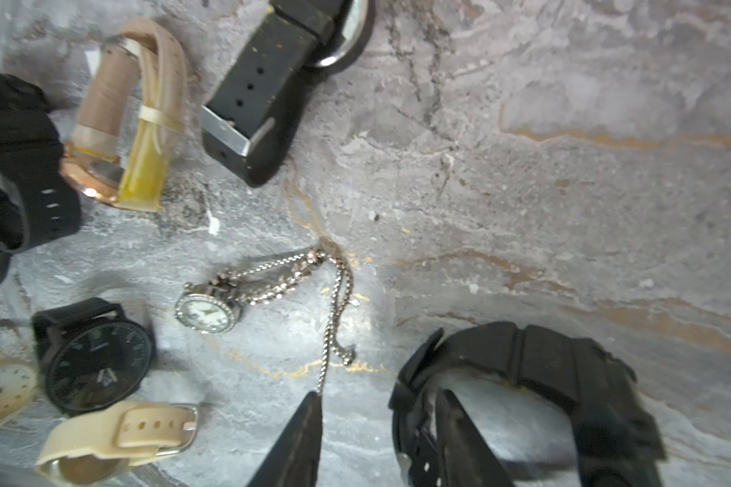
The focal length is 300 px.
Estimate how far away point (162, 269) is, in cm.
15.5
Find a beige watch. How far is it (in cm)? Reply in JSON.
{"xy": [135, 434], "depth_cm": 12.9}
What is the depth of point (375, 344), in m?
0.13
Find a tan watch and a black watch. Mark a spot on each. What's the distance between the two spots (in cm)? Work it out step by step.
Tan watch: at (144, 52), depth ≈ 12.4 cm
Black watch: at (94, 347), depth ≈ 13.9 cm
Difference across the image ≈ 12.5 cm
Depth difference = 13.9 - 12.4 = 1.5 cm
Straight-line distance = sqrt(difference across the image^2 + depth difference^2) = sqrt(12.5^2 + 1.5^2) = 12.6 cm
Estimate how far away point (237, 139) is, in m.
0.10
